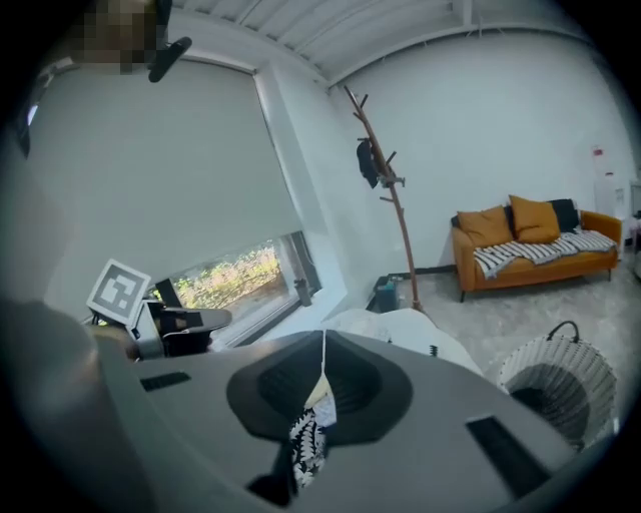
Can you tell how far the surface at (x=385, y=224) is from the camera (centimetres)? 168.6 centimetres, roughly.
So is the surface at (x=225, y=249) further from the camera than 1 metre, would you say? No.
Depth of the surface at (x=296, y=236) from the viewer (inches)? Looks like 46.1 inches.
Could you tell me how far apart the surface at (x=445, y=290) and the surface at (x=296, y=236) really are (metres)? They're about 1.463 metres apart.
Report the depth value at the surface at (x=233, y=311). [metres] 0.843 metres.
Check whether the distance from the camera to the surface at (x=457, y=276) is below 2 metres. Yes.
